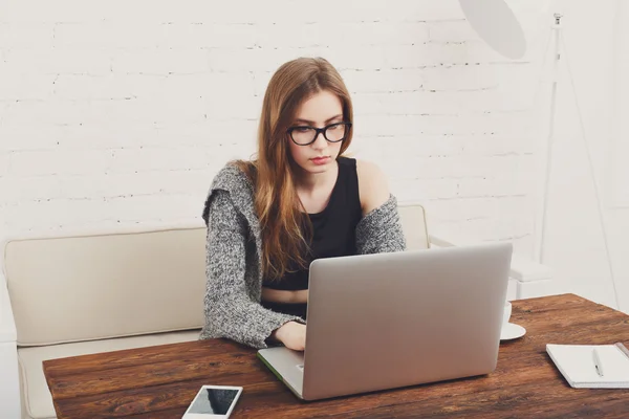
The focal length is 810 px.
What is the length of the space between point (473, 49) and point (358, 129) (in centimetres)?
60

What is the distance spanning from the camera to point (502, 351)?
156 centimetres

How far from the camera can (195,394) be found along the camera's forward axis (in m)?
1.36

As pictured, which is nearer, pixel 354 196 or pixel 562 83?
pixel 354 196

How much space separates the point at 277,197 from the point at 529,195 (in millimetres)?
1854

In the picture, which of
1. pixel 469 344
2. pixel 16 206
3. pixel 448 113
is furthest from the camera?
pixel 448 113

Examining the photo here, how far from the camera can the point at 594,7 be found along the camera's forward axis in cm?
343

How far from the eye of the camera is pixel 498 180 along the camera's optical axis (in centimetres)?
341

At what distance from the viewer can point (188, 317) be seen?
251 cm

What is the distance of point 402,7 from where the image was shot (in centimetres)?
312

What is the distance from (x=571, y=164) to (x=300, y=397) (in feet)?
8.34

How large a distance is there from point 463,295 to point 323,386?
278mm

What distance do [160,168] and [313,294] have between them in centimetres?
175

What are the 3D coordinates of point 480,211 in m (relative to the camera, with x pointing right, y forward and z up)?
(0.70, 3.41, -0.01)

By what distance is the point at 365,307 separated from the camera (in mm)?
1285

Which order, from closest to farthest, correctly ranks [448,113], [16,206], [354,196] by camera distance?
[354,196] → [16,206] → [448,113]

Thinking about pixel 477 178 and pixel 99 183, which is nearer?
pixel 99 183

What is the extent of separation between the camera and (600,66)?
348cm

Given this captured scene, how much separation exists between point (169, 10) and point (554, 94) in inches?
62.7

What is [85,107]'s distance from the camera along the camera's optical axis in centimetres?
275

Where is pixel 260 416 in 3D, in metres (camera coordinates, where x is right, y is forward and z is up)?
(-0.08, 1.27, -0.33)

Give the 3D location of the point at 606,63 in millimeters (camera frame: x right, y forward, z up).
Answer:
(1258, 3477, 630)

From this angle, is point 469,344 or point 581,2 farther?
point 581,2
